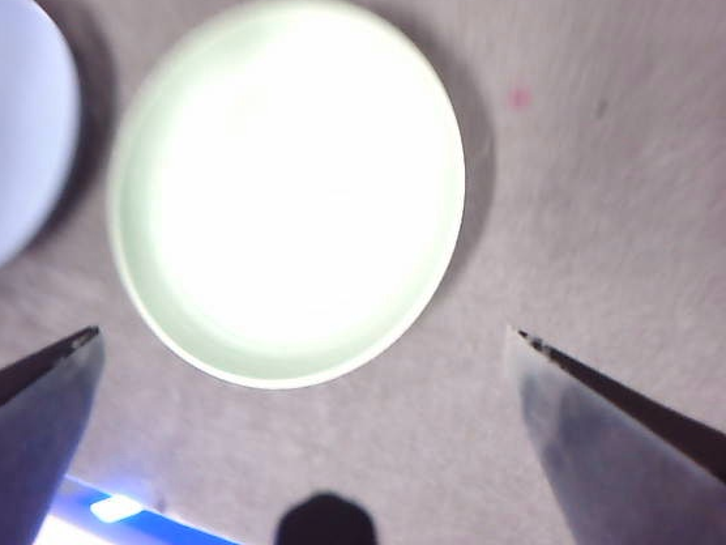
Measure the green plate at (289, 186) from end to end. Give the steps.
Actual span: about 20.8 cm
Edge pixels: (193, 365), (380, 19)
Span in the image = sqrt((380 - 193)^2 + (365 - 19)^2) = 393 px
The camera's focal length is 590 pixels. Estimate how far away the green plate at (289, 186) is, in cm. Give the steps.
Distance from the camera = focal length * actual span / span in the image = 590 * 20.8 / 393 = 31.2 cm
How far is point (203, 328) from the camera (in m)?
0.338
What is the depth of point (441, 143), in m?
0.296
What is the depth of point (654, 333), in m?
0.254
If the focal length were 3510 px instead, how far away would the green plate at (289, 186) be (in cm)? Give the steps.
Distance from the camera = focal length * actual span / span in the image = 3510 * 20.8 / 393 = 185.8 cm
